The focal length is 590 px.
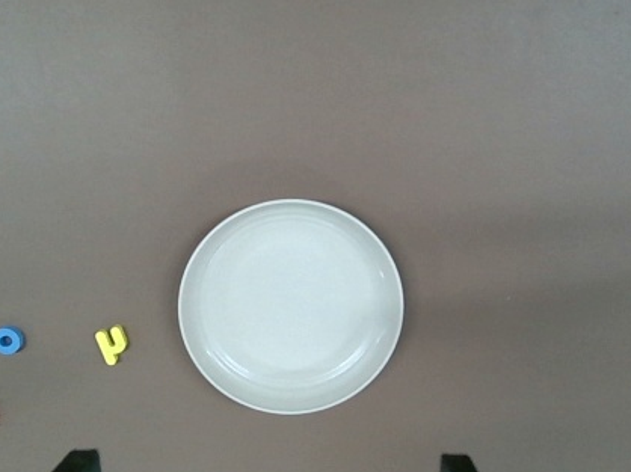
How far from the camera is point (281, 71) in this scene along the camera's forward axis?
49.9 centimetres

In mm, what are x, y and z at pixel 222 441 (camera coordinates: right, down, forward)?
(-90, 199, 558)

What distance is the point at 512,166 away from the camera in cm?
52.5

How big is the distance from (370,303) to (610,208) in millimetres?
238

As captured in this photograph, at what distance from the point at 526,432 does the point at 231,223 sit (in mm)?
355

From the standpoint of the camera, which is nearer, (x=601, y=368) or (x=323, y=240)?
(x=323, y=240)

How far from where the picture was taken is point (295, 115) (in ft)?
1.660

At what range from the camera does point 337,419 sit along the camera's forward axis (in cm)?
56.0

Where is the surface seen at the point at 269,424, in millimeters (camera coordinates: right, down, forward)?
(-44, 182, 557)

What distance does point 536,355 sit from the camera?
55.8 cm

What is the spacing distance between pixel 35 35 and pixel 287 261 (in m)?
0.282

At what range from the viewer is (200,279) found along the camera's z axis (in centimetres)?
51.6

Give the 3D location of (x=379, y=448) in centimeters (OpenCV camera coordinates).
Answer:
(6.3, 21.0, 56.8)

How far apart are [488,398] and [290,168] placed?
0.294 m

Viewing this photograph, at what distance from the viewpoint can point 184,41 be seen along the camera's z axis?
49.0 cm

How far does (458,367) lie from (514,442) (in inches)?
4.04

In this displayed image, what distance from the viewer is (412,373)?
55.5cm

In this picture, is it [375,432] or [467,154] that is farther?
[375,432]

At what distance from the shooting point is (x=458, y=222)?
20.90 inches

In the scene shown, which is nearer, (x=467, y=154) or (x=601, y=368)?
(x=467, y=154)

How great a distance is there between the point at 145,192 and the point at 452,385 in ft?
1.108
